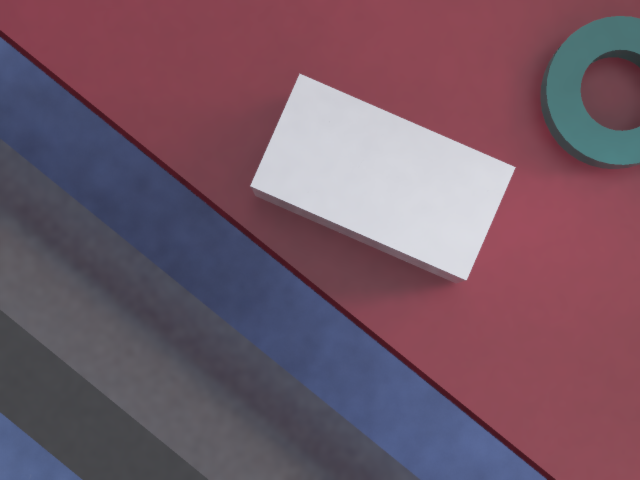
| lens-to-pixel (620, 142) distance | 669 millimetres. |
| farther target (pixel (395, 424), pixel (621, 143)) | Pixel (395, 424). |
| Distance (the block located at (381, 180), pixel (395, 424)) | 766 millimetres. |
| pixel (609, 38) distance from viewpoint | 671 millimetres. |
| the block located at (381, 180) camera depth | 638 millimetres. |
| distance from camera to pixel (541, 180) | 688 millimetres. |
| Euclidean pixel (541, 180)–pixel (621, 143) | 37 millimetres. |
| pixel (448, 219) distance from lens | 637 millimetres. |
